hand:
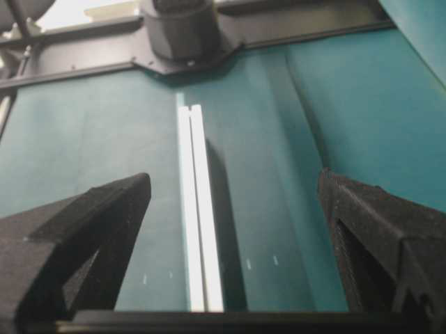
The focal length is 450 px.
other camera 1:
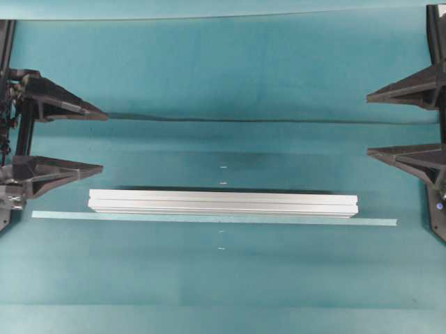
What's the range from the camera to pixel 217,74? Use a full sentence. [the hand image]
As far as I can tell, pixel 217,74 is 0.740 m from the camera.
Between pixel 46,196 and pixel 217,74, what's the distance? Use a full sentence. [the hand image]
The direct distance between pixel 46,196 and pixel 217,74 works out to 0.331 m.
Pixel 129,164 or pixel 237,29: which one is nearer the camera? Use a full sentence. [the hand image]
Of pixel 129,164 and pixel 237,29, the camera is closer to pixel 129,164.
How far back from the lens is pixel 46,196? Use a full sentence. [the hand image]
From the lens, pixel 46,196 is about 0.584 m away.
